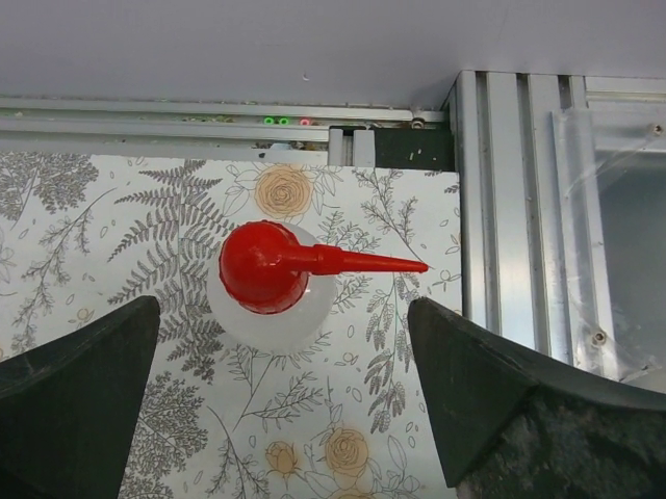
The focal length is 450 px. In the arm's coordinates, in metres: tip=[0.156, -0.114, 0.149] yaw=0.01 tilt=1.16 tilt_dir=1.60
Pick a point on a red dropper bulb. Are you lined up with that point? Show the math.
Red dropper bulb: pixel (267, 265)
Spot straight below the gripper: (289, 325)
Offset right in the picture ≈ -0.006 m
Offset up in the picture ≈ 0.015 m
Picture right, in the arm's axes = (cos(yaw), sin(yaw)) = (cos(0.01), sin(0.01)) = (1.000, 0.010)
Picture up, in the arm's axes = (-sin(yaw), cos(yaw)) = (-0.010, 1.000)
Move = offset right * picture right + offset up * picture up = -0.006 * (1.000, 0.010) + 0.015 * (-0.010, 1.000) = (-0.006, 0.015) m
Goal = tip + move = (0.156, -0.114) + (-0.006, 0.015) = (0.150, -0.099) m
Distance to move = sqrt((-0.006)^2 + 0.015^2) = 0.016 m
Lined up (within 0.02 m)? 0.016 < 0.02, so yes
